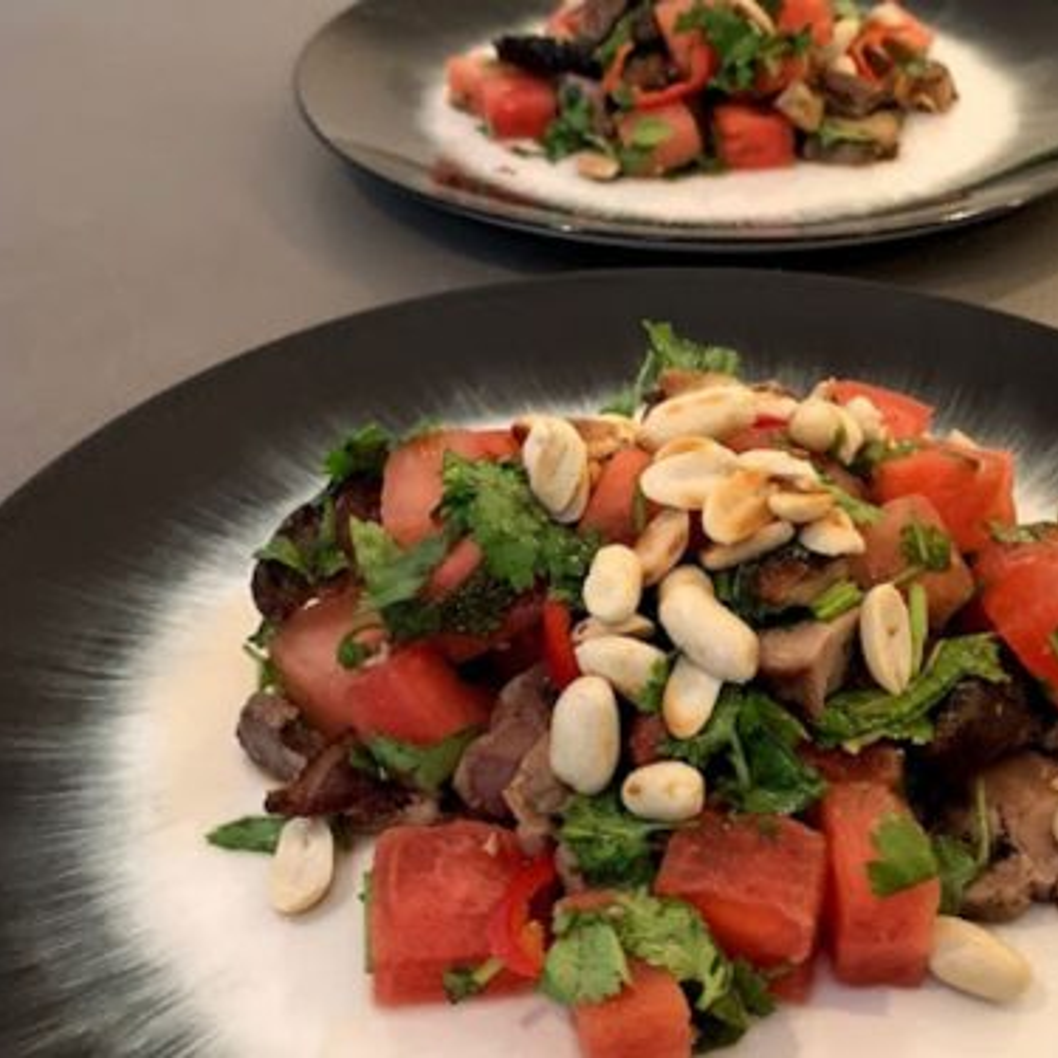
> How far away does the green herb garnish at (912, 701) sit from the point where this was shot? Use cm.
That's 42.6 cm.
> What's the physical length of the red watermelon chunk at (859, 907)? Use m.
My estimate is 0.032 m.
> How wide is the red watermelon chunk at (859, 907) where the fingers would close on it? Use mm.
Just about 17 mm.
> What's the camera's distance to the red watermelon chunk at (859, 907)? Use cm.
40.2 cm, roughly.
